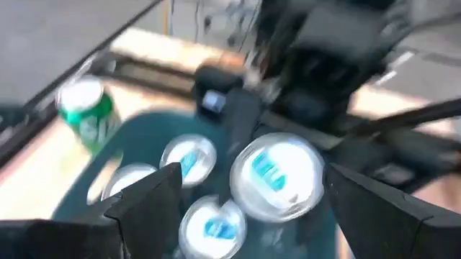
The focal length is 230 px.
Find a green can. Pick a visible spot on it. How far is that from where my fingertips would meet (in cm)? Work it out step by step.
Where the fingertips would meet: at (254, 172), depth ~ 11.0 cm
Green can: at (85, 106), depth ~ 27.7 cm
Ahead = object depth - fingertip depth = 27.7 - 11.0 = 16.7 cm
Right of the fingertips ~ -18.6 cm
Down from the fingertips ~ -4.9 cm
Distance = sqrt(ahead**2 + right**2 + down**2) = sqrt(16.7**2 + (-18.6)**2 + (-4.9)**2) = 25.5 cm
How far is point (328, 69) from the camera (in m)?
0.153
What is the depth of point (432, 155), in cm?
15.1
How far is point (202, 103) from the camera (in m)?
0.205
